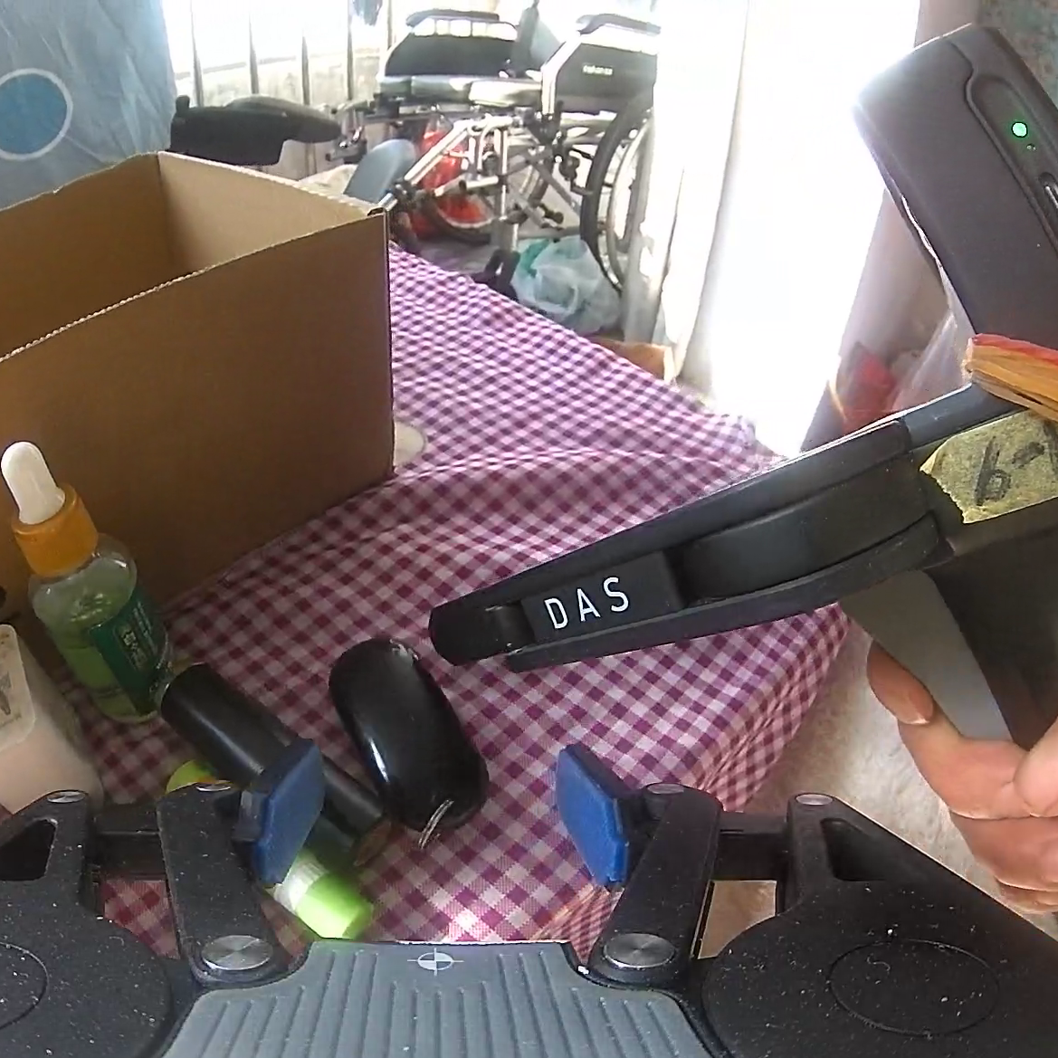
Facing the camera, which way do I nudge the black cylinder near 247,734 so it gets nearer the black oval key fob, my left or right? Left.
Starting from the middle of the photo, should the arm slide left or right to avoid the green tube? Right.
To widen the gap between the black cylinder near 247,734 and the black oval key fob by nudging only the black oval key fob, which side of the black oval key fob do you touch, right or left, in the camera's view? Left.
